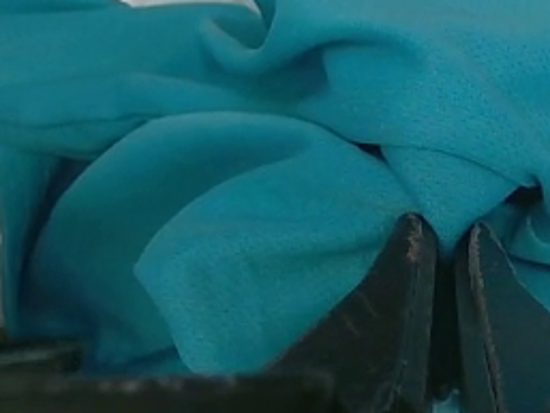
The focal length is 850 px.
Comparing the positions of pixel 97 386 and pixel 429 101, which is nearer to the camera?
pixel 97 386

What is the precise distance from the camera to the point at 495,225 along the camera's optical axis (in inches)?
5.89

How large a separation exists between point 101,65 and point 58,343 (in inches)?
3.82

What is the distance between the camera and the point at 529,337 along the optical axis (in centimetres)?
8.8

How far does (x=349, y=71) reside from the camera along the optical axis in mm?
162

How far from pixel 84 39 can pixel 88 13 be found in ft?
0.04

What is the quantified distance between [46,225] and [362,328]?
231mm

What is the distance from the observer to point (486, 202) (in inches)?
5.62

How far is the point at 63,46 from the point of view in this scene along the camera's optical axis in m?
0.31

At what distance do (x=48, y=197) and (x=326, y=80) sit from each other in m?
0.18

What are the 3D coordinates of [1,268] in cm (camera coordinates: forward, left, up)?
(32.8, 9.5, -2.1)

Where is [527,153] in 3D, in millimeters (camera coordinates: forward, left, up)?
(143, -44, 9)

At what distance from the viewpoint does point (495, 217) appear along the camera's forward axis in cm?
14.9

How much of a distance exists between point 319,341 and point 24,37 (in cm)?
25.8

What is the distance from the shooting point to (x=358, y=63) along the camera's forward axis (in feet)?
0.53

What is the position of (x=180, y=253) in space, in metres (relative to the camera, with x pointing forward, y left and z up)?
(0.157, 0.016, -0.008)

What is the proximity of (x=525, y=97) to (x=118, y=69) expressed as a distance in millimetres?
183

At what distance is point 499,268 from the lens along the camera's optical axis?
11.3 centimetres

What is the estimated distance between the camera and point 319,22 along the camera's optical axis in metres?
0.17
